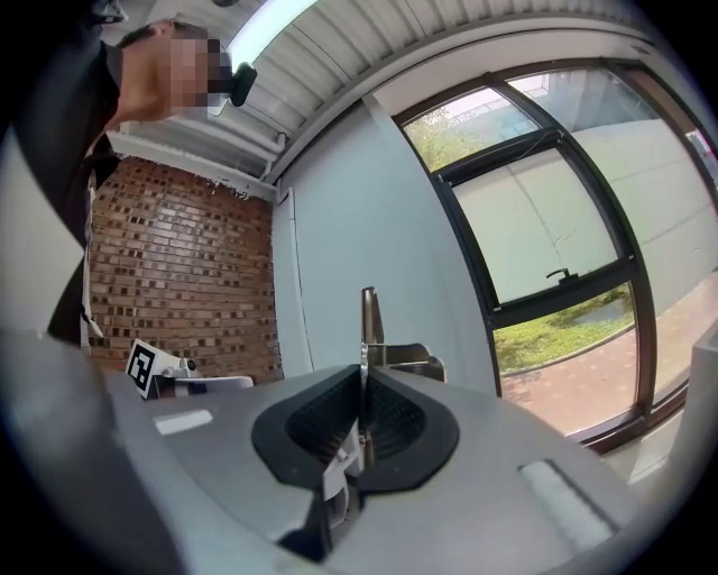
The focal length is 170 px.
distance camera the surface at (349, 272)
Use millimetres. 869 millimetres
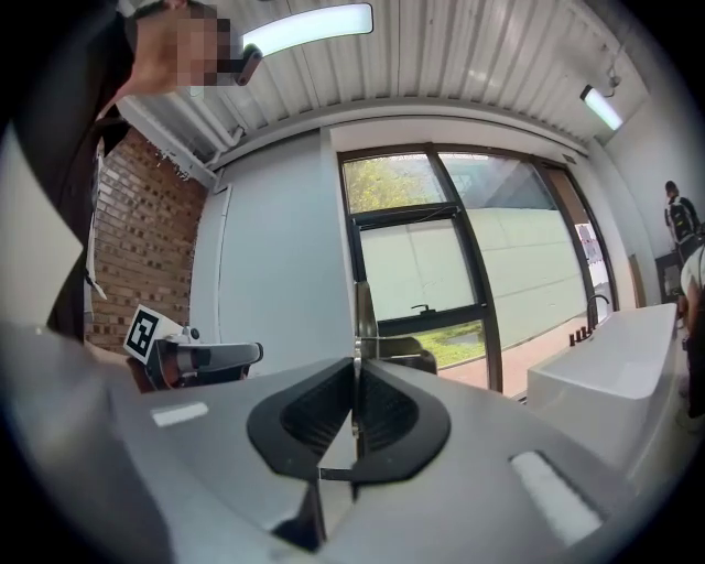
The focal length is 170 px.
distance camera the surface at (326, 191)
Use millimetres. 1028 millimetres
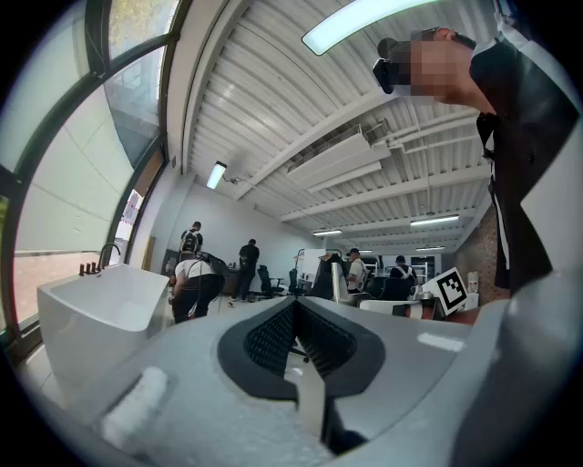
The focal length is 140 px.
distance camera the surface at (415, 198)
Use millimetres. 2478 millimetres
